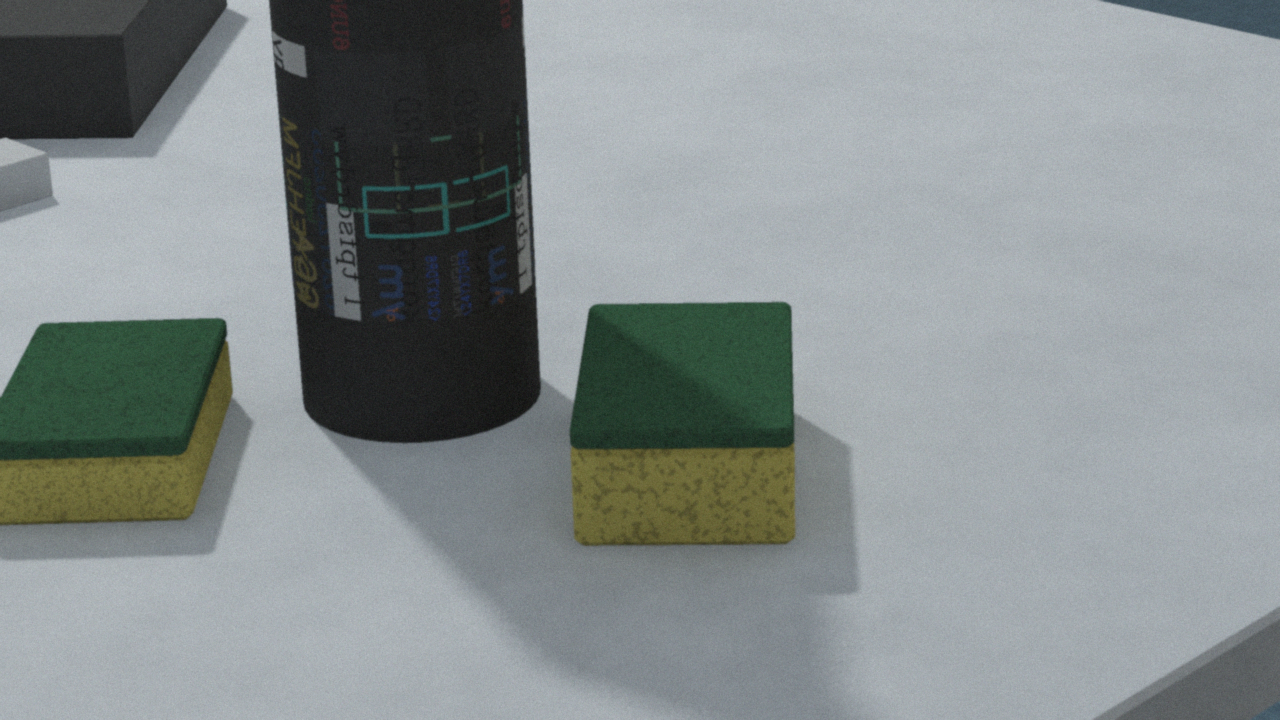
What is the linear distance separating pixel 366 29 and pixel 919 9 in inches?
20.78

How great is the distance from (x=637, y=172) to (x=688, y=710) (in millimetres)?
414

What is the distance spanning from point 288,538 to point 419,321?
0.271ft

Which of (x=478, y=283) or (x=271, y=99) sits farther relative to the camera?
(x=271, y=99)

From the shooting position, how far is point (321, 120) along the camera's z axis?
2.637 ft

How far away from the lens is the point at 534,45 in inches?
48.47

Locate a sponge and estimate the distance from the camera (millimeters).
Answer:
[112,420], 793 millimeters

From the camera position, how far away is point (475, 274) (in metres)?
0.82

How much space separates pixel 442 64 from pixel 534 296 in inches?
3.65

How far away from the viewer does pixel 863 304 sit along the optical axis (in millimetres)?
932

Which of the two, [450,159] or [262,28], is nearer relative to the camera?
[450,159]

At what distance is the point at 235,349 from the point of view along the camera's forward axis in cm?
91.1

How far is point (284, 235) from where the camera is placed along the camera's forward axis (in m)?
1.01

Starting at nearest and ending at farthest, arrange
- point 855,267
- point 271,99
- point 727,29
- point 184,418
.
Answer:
point 184,418, point 855,267, point 271,99, point 727,29

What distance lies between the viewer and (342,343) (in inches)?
32.72

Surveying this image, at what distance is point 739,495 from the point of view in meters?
0.76

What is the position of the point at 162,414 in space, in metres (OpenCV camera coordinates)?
(-0.139, 0.016, 0.796)

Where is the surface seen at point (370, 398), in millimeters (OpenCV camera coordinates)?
(-82, 12, 834)
